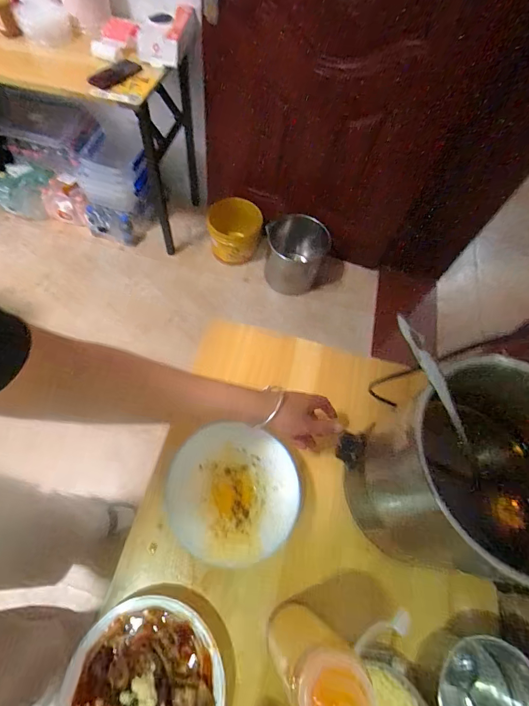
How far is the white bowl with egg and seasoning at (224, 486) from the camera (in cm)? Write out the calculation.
Endpoints: (232, 423), (232, 568)
Real span ≈ 20.1 cm
Span in pixels = 568 - 423 = 145 px
Focal length ≈ 370 px
Depth = focal length · real span / span in pixels = 370 · 20.1 / 145 = 51.3 cm
